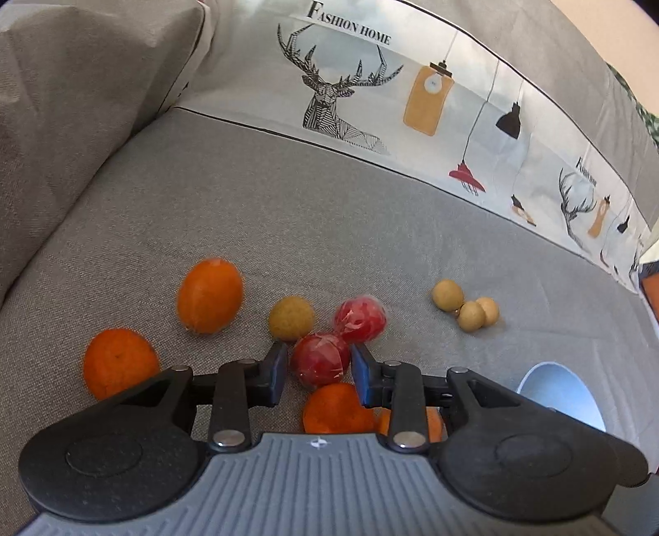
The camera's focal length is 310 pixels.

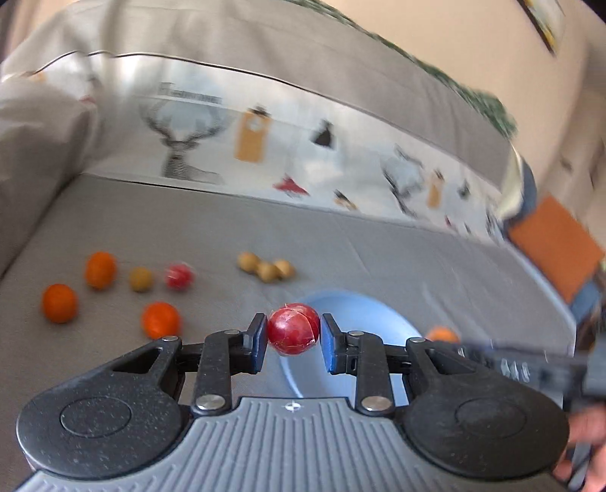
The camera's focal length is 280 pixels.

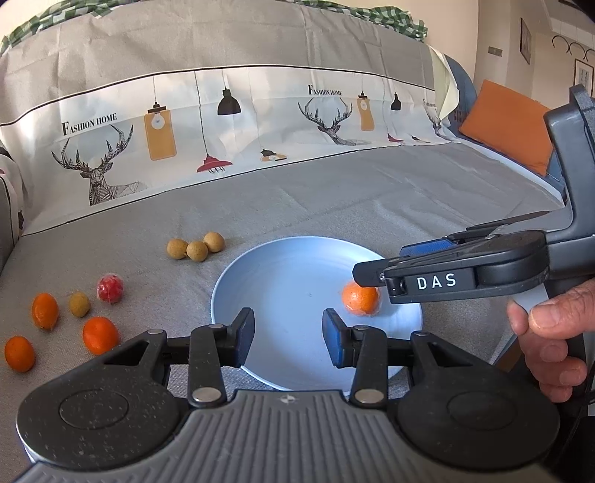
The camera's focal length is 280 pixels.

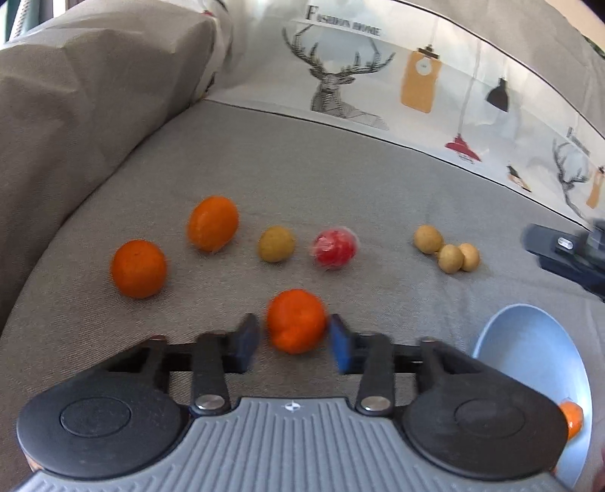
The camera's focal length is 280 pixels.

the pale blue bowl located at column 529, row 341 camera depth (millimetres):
188
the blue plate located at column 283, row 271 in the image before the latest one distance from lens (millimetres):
311
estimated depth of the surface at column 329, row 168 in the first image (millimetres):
324
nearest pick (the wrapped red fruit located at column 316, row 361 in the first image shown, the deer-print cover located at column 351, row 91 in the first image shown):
wrapped red fruit
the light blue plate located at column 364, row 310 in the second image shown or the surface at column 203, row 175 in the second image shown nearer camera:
light blue plate located at column 364, row 310 in the second image shown
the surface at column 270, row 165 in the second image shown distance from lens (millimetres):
621
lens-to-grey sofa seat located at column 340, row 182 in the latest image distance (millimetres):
289
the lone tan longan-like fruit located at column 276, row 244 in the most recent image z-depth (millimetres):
199
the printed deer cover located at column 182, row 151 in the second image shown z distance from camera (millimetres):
530
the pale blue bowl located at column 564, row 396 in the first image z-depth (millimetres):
221
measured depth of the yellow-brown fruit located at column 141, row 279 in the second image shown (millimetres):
276
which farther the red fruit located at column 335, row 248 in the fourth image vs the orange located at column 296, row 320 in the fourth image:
red fruit
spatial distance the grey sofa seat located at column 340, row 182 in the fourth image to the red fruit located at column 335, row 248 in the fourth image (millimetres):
116
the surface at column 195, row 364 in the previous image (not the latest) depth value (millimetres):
73
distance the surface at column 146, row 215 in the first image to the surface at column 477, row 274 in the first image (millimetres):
318
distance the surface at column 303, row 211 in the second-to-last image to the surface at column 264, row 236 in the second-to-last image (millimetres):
90
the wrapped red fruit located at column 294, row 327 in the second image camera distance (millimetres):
139
